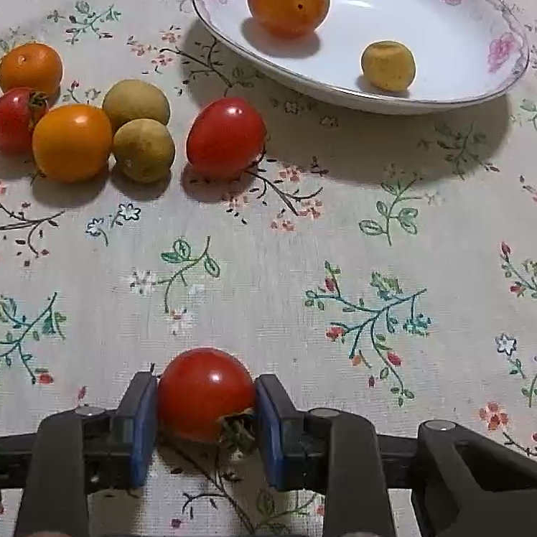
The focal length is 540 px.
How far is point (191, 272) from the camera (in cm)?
19.9
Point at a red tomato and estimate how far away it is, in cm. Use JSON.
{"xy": [207, 391], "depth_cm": 13.2}
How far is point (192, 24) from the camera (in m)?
0.290
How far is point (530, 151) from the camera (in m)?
0.234
